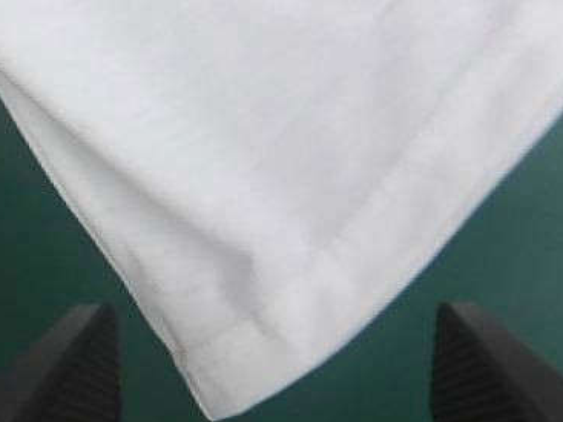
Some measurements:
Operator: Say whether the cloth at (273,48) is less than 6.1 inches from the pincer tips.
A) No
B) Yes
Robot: B
